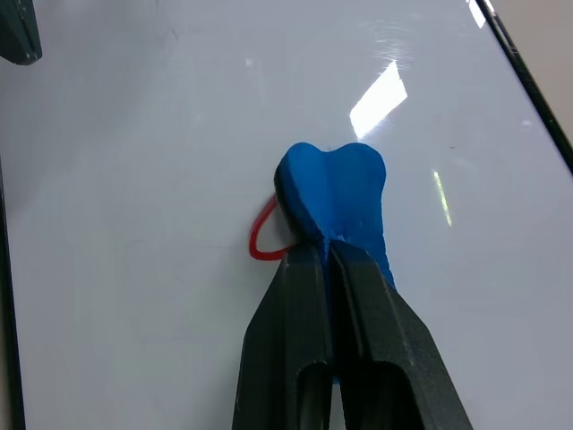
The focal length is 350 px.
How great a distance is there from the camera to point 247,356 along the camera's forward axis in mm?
63

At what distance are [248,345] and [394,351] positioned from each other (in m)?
0.026

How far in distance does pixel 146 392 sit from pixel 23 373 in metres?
0.037

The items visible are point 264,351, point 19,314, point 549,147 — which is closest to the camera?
point 264,351

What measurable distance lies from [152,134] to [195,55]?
4.0 cm

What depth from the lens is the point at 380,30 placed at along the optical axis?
0.480 ft

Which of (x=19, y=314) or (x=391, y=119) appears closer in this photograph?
(x=19, y=314)

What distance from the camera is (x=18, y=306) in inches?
4.32

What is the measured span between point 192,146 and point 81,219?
1.78 inches

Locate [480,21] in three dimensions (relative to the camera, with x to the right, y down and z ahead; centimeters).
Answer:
(8.5, -8.3, 14.9)

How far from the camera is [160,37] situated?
146mm

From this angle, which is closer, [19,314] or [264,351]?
[264,351]

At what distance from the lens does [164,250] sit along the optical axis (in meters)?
0.116

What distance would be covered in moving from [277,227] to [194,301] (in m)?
0.035

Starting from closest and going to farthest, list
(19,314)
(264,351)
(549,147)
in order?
(264,351), (19,314), (549,147)

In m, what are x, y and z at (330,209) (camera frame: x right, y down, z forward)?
(0.014, -0.002, 0.105)

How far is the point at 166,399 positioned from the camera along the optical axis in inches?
3.96

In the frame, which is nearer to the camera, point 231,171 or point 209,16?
point 231,171

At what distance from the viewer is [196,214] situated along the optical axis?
0.119 m

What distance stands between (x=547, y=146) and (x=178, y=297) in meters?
0.144

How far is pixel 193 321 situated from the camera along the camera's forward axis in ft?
0.353

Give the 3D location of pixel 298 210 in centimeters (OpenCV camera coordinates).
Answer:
(0.5, -0.1, 10.1)

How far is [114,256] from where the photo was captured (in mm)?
115
